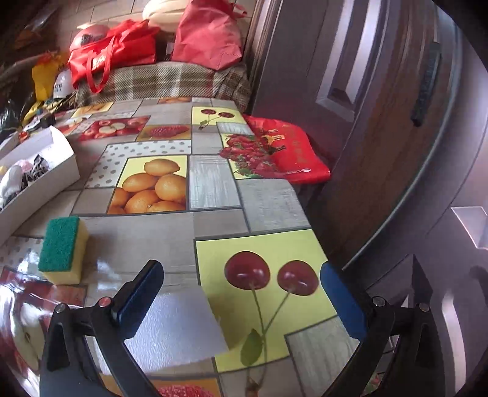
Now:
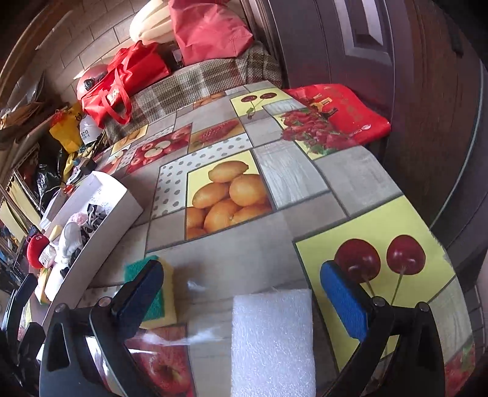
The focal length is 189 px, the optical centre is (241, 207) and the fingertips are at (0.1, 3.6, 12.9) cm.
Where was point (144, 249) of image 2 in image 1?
[70, 212]
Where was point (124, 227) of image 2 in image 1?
[59, 187]
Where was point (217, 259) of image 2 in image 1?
[127, 237]
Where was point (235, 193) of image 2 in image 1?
[160, 187]
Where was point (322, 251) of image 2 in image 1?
[217, 254]
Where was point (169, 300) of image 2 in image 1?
[78, 261]
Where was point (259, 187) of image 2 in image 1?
[181, 188]
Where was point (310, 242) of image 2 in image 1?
[208, 244]
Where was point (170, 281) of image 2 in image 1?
[83, 245]
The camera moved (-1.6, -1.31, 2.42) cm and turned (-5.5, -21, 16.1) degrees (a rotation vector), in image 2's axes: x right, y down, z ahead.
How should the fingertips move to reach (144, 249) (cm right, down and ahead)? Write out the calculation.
Match in image 1: (70, 212)
Lens distortion: too large to triangulate
Depth by eye ~ 19.8 cm
Right of the camera ~ -11.5 cm
Down from the camera ~ 5.0 cm
Offset = (right, down, depth) - fingertips = (-11.5, 5.0, 19.8) - (0.1, 3.6, 12.9) = (-11.6, 1.4, 6.9) cm
Between the fingers? no
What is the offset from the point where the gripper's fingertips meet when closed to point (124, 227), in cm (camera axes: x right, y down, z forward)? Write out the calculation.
Match in image 1: (59, 187)
Lens distortion: too large to triangulate
Depth by eye ~ 22.1 cm
Right of the camera ~ -16.0 cm
Down from the camera ~ 2.8 cm
Offset = (right, down, depth) - fingertips = (-16.0, 2.8, 22.1) - (0.1, 3.6, 12.9) = (-16.1, -0.8, 9.2) cm
Between the fingers? no
